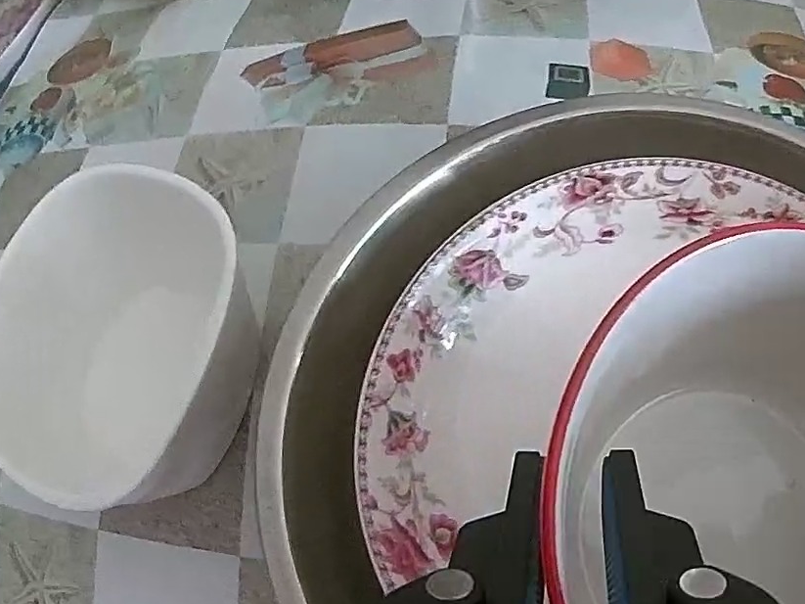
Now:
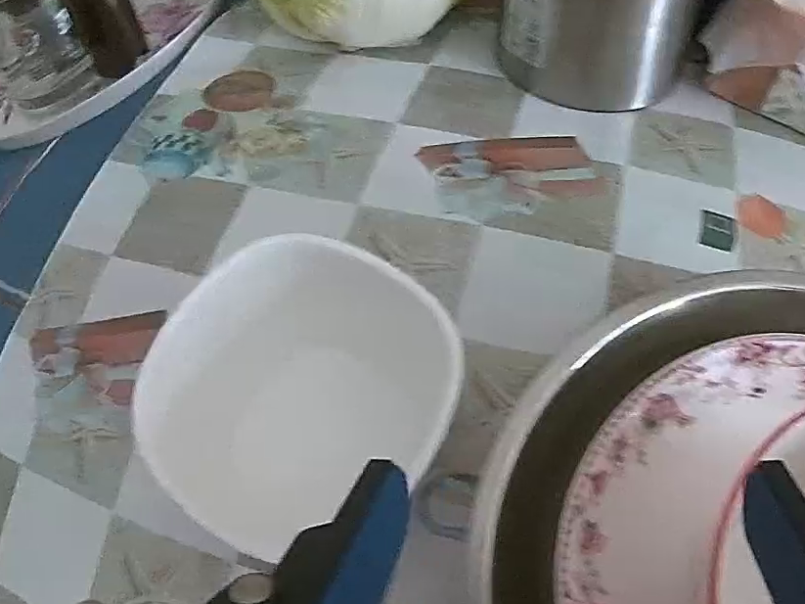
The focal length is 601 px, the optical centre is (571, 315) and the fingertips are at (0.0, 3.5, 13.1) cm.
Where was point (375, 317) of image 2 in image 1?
[169, 235]
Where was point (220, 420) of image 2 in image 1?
[60, 384]
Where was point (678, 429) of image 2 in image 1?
[506, 291]
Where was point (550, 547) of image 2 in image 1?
[347, 451]
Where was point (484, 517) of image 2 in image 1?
[270, 429]
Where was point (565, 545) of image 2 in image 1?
[362, 445]
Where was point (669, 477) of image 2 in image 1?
[505, 350]
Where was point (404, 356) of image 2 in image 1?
[196, 269]
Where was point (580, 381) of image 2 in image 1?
[375, 254]
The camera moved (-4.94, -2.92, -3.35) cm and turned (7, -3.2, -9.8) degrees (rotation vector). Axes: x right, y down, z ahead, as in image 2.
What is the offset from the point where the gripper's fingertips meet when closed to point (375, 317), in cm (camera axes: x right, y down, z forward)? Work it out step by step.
Match in image 1: (169, 235)
Lens distortion: too large to triangulate
Depth ≈ 21.5 cm
Right of the camera ≈ -7.3 cm
Down from the camera ≈ 0.1 cm
Offset = (right, down, depth) − fingertips = (-7.3, 0.1, 21.5) − (0.0, 3.5, 13.1) = (-7.3, -3.4, 8.4) cm
If I closed now, would that point be between the fingertips? no
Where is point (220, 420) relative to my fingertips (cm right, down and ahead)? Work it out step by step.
Match in image 1: (60, 384)
Lens distortion: too large to triangulate
Depth ≈ 21.4 cm
Right of the camera ≈ -14.4 cm
Down from the camera ≈ 4.3 cm
Offset = (right, down, depth) − fingertips = (-14.4, 4.3, 21.4) − (0.0, 3.5, 13.1) = (-14.4, 0.8, 8.3) cm
If I closed now, would that point be between the fingertips? no
